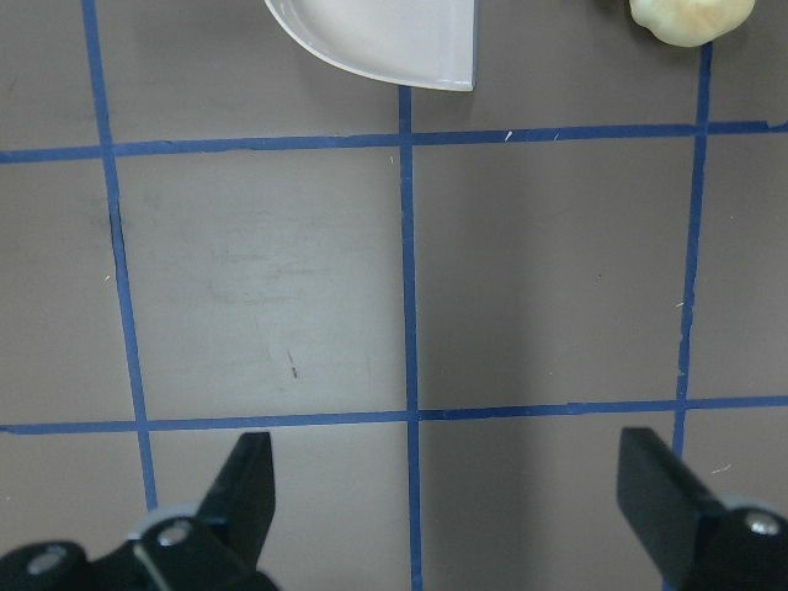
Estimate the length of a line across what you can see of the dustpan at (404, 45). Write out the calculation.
True size ~ 13.2 cm
Edge pixels: (301, 45), (474, 45)
Size in pixels = 474 - 301 = 173 px
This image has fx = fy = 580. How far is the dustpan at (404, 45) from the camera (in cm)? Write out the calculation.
Distance from the camera = focal length * true size / size in pixels = 580 * 13.2 / 173 = 44.3 cm
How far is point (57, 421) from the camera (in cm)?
50.8
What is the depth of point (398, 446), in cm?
51.6
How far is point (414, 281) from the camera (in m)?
0.485
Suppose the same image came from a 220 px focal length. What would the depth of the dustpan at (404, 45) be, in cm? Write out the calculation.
Distance from the camera = focal length * true size / size in pixels = 220 * 13.2 / 173 = 16.8 cm
